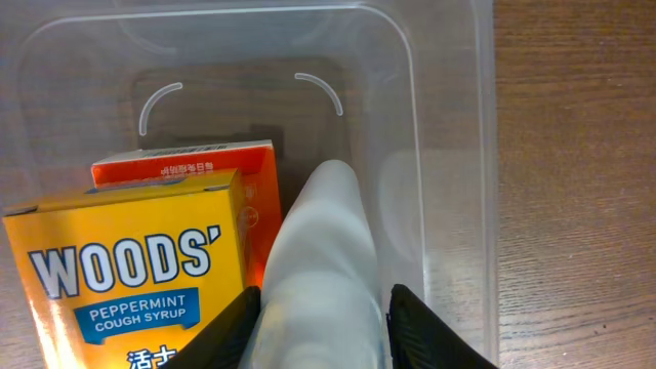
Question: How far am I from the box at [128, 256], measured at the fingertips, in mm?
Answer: around 54 millimetres

